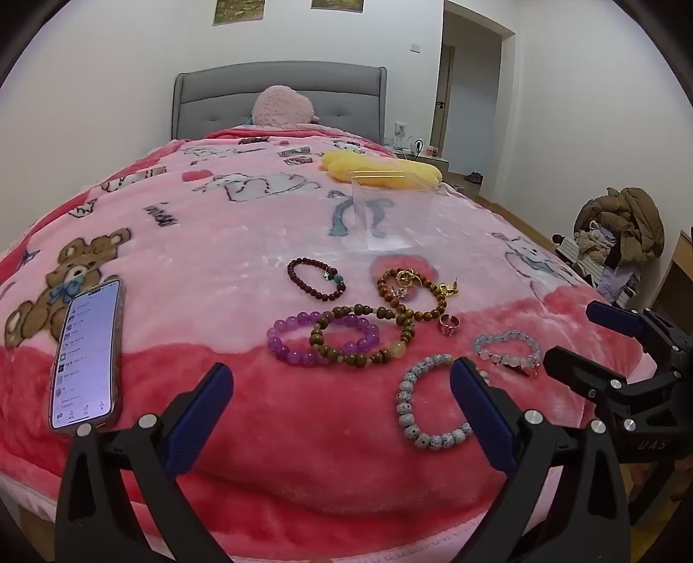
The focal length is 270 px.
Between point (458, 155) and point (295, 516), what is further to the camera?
point (458, 155)

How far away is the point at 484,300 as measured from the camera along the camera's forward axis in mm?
237

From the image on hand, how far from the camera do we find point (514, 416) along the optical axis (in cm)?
6.5

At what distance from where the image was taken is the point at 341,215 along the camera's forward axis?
38.2cm

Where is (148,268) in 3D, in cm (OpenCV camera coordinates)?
(-21.3, -2.5, 23.5)

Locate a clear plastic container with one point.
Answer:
(392, 208)

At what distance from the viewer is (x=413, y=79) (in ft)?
5.177

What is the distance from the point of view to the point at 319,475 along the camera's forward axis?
0.368 ft

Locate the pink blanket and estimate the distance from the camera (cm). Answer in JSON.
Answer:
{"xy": [195, 242], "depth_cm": 28.4}

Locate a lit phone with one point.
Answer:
[87,354]

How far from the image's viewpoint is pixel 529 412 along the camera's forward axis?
0.062 m

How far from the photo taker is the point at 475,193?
9.026ft

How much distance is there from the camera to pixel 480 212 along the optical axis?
50.5cm

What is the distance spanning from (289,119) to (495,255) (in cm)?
161.7

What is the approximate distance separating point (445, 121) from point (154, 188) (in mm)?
3859

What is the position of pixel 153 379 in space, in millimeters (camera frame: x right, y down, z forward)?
(-126, 59, 137)

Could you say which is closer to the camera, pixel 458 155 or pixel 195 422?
pixel 195 422

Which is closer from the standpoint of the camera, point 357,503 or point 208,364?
point 357,503

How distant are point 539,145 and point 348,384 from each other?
2639 mm

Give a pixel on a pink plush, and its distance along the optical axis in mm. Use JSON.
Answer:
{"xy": [282, 106], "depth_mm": 1370}

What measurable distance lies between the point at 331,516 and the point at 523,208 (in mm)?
2722
